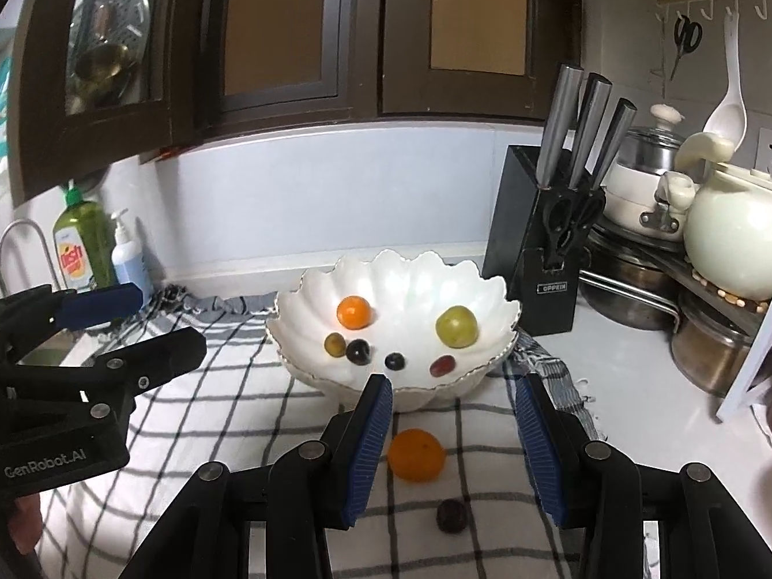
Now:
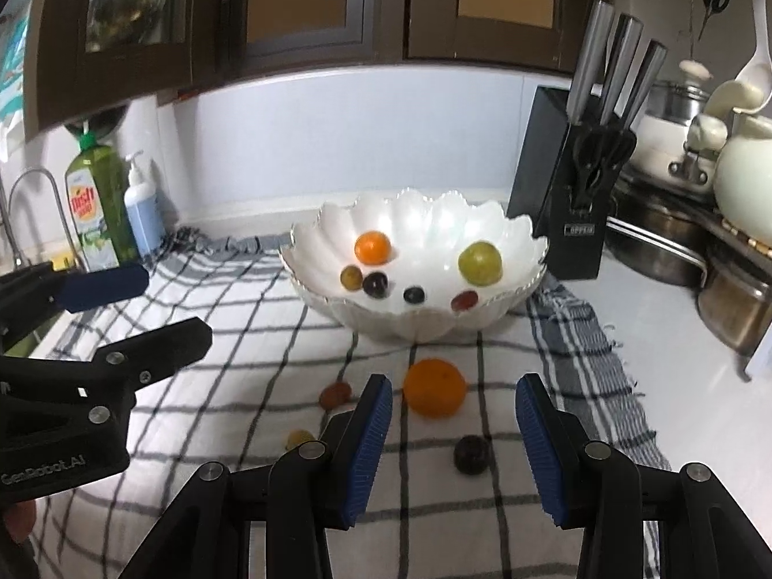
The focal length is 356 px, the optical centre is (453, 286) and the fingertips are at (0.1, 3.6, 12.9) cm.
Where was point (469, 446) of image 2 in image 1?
[449, 510]
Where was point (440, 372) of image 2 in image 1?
[420, 442]
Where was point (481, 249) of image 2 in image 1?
[457, 315]
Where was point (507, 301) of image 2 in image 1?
[482, 371]
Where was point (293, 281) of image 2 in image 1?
[280, 354]
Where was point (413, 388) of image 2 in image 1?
[397, 457]
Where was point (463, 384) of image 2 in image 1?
[442, 451]
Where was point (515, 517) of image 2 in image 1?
[493, 568]
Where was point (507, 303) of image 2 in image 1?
[482, 372]
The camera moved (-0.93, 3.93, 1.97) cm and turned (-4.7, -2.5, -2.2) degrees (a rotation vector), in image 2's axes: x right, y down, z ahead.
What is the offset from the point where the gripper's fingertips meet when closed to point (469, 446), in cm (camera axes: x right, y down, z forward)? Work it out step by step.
Match in image 1: (449, 510)
Lens distortion: too large to triangulate
Depth ~ 21.5 cm
Right of the camera ~ 1.0 cm
Down from the camera ~ 10.4 cm
From the fingertips = (right, down, depth) - fingertips = (1.0, 10.4, 21.5) - (0.1, 3.6, 12.9) = (0.9, 6.8, 8.6) cm
Between the fingers? no
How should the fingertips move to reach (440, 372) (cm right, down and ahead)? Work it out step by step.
Match in image 1: (420, 442)
Lens distortion: too large to triangulate
Depth ~ 25.3 cm
Right of the camera = (x - centre x) * depth / focal length = (440 - 453) * 25.3 / 356 = -0.9 cm
Down from the camera = (y - centre y) * depth / focal length = (372 - 286) * 25.3 / 356 = 6.1 cm
From the fingertips = (right, down, depth) - fingertips = (-0.9, 6.1, 25.3) - (0.1, 3.6, 12.9) = (-1.0, 2.5, 12.4) cm
Between the fingers? no
